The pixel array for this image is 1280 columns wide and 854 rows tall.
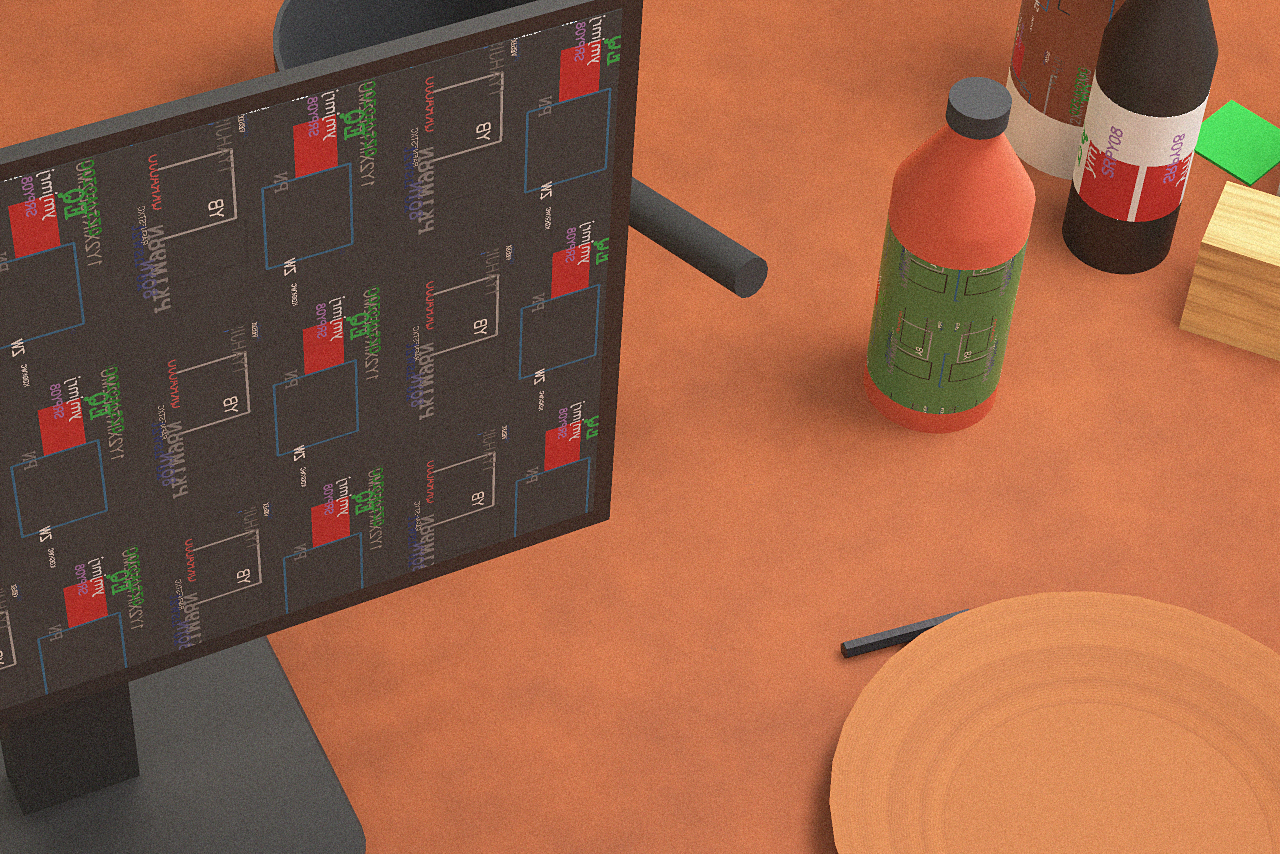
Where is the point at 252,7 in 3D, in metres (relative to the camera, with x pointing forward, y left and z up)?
(1.780, 0.224, 0.243)

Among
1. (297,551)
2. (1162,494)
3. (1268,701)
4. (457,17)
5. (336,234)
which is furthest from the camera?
(457,17)

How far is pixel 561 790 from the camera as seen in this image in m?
1.424

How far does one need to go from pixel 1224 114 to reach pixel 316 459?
2.265 ft

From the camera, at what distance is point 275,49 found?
5.296 ft

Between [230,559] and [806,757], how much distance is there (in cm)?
30.3

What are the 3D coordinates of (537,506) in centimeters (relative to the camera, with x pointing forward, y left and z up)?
(138.0, 4.6, -3.6)

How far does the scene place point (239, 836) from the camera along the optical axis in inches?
54.59

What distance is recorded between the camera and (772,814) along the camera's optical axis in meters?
1.421

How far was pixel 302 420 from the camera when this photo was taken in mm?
1266

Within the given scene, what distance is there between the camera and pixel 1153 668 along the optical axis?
1.475m

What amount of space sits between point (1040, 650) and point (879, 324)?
192 millimetres

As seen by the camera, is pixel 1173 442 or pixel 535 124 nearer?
pixel 535 124

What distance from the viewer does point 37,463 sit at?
3.978ft

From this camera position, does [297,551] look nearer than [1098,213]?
Yes

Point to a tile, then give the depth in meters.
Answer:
(1239,143), 1.741 meters

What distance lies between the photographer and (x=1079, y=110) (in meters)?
1.678

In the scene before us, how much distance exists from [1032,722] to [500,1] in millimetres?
520
